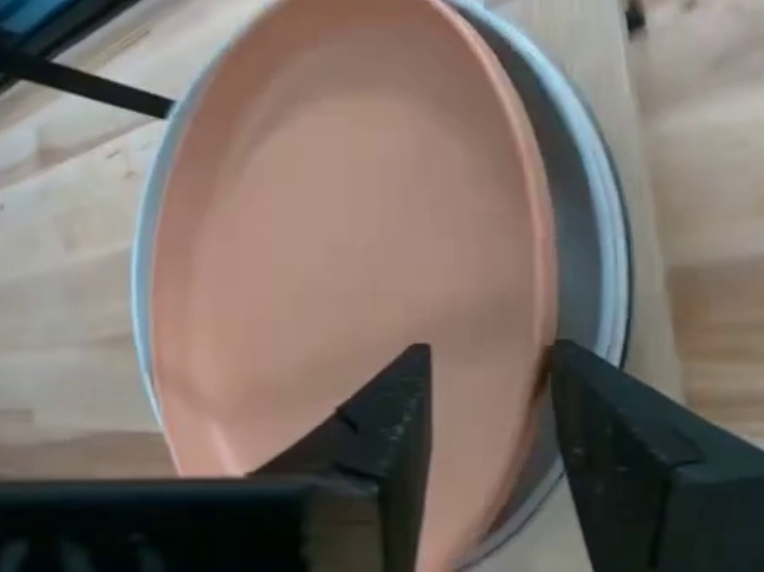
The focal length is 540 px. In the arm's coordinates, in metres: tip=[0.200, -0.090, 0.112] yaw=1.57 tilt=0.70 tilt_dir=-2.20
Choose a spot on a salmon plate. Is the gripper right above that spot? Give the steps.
Salmon plate: at (347, 222)
Where the gripper would land: (643, 326)
Error right in the picture: about -0.075 m
Error up in the picture: about 0.037 m
Picture right, in the arm's axes = (cos(yaw), sin(yaw)) = (cos(1.57), sin(1.57)) = (0.001, 1.000)
Picture up, in the arm's axes = (-sin(yaw), cos(yaw)) = (-1.000, 0.001)
Move = error right * picture right + error up * picture up = -0.075 * (0.001, 1.000) + 0.037 * (-1.000, 0.001) = (-0.037, -0.075) m
New position = tip + move = (0.200, -0.090) + (-0.037, -0.075) = (0.163, -0.165) m
Distance to move = sqrt((-0.037)^2 + (-0.075)^2) = 0.084 m
Lined up (within 0.02 m)? 0.084 >= 0.02, so no
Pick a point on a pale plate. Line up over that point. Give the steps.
Pale plate: at (589, 257)
Where the gripper would land: (643, 326)
Error right in the picture: about 0.011 m, ignoring height (the point only appears left of the landing spot because of the viewpoint)
Error up in the picture: about 0.022 m
Picture right, in the arm's axes = (cos(yaw), sin(yaw)) = (cos(1.57), sin(1.57)) = (0.001, 1.000)
Picture up, in the arm's axes = (-sin(yaw), cos(yaw)) = (-1.000, 0.001)
Move = error right * picture right + error up * picture up = 0.011 * (0.001, 1.000) + 0.022 * (-1.000, 0.001) = (-0.022, 0.011) m
New position = tip + move = (0.200, -0.090) + (-0.022, 0.011) = (0.178, -0.079) m
Distance to move = sqrt((-0.022)^2 + 0.011^2) = 0.025 m
Lined up already (within 0.02 m)? 0.025 >= 0.02, so no
